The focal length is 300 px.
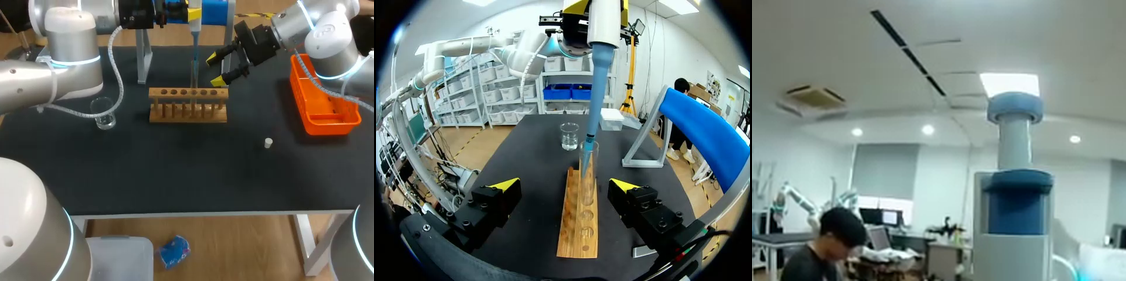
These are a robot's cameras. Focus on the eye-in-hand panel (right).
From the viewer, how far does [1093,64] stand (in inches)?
93.94

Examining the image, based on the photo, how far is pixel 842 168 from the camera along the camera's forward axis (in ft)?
20.85

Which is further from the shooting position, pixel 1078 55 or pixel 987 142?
pixel 987 142

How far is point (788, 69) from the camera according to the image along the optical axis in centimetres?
309.7

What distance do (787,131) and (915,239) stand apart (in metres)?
3.17

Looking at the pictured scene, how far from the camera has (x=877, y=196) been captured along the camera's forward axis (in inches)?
229.65

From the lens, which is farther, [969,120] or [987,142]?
[987,142]

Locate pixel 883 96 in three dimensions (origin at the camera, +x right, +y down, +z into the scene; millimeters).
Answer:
(-763, -622, 3982)

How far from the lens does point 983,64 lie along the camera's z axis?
9.405 feet

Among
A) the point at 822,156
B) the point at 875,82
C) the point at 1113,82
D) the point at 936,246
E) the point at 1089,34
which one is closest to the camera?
the point at 1089,34

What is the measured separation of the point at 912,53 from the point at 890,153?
346.4 cm

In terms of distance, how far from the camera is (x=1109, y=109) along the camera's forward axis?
10.329 feet

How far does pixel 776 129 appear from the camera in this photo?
4.69m

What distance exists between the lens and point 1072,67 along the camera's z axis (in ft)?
8.36

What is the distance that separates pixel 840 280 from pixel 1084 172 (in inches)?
172.14

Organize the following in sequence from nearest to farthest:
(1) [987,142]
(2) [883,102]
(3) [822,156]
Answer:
(2) [883,102] → (1) [987,142] → (3) [822,156]

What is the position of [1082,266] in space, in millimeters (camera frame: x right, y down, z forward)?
(178, 153, 313)

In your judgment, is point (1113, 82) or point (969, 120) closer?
point (1113, 82)

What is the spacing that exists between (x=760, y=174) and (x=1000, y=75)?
396.5 cm

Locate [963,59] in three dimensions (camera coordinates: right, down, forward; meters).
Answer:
(0.205, -0.800, 2.810)

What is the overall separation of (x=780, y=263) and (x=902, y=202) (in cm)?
259.7

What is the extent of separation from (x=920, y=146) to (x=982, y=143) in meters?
1.23

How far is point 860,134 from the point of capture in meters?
5.52
